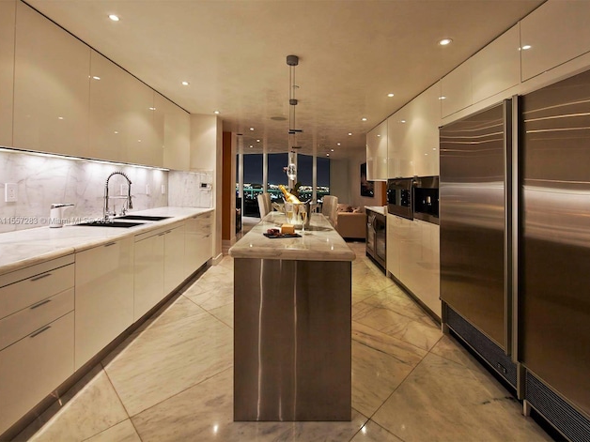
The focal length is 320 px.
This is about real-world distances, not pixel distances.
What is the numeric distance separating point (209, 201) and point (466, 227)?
378 cm

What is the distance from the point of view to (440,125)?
120 inches

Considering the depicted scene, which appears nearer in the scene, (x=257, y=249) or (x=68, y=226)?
(x=257, y=249)

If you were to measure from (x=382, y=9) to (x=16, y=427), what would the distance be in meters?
3.14

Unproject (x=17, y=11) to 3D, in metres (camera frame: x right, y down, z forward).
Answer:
(-1.68, -1.27, 1.92)

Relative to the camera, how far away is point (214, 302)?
141 inches

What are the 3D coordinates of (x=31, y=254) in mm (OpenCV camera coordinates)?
(-1365, 176, 1645)

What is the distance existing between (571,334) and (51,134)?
10.7 ft

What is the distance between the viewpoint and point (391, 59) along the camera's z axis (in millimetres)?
2814

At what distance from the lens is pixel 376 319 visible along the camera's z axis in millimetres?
3154

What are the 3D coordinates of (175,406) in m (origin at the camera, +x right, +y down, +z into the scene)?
(-0.70, 1.09, 1.85)

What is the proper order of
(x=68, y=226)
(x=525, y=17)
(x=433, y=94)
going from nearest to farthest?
1. (x=525, y=17)
2. (x=68, y=226)
3. (x=433, y=94)

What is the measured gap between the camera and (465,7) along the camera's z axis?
6.54 feet

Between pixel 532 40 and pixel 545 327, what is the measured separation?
166 cm

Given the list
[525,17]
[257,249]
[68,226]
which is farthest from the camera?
[68,226]

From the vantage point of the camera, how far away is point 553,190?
1564mm

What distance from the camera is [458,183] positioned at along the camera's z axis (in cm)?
246

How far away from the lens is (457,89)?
2.78 m

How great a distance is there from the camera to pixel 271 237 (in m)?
2.05

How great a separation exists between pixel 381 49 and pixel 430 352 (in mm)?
2495

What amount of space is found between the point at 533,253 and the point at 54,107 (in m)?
3.16

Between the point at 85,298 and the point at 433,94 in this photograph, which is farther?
the point at 433,94

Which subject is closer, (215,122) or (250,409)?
(250,409)
